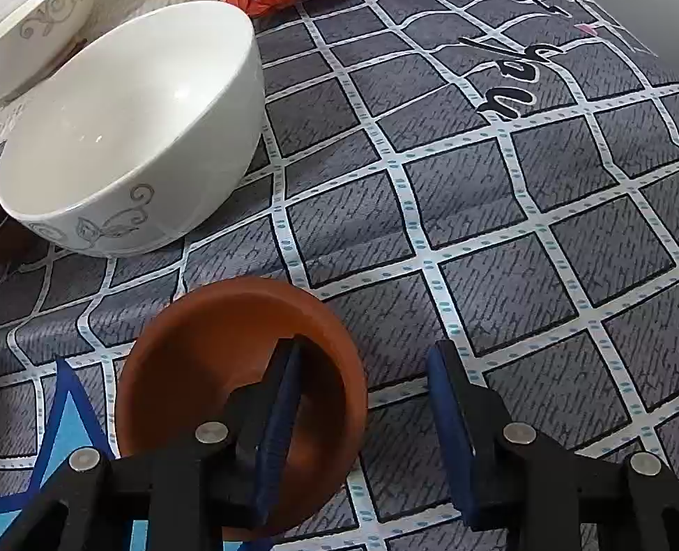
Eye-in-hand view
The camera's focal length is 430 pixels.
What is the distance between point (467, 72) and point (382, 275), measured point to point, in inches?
~4.0 in.
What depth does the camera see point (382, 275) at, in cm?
~14.1 cm.
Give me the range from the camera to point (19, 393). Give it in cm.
~14.9 cm.
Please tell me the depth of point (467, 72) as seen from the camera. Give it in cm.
~16.7 cm.
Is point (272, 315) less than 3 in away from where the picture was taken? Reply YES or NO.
NO.
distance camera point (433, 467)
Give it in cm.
~11.0 cm.
